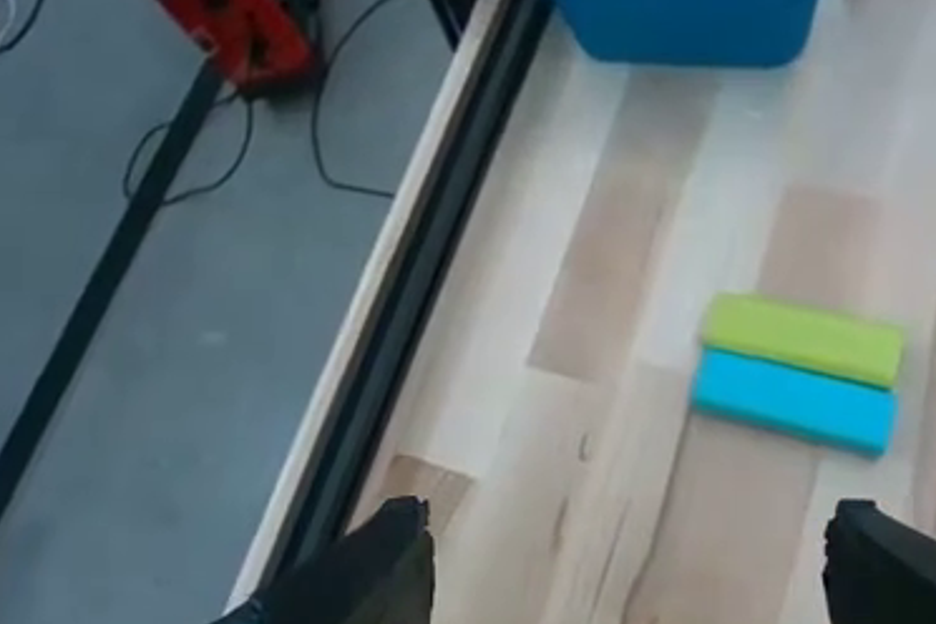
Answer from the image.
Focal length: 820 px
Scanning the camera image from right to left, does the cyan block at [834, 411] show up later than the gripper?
No
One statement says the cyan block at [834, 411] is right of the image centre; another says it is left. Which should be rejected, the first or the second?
The second
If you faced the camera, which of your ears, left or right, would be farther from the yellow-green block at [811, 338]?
Right
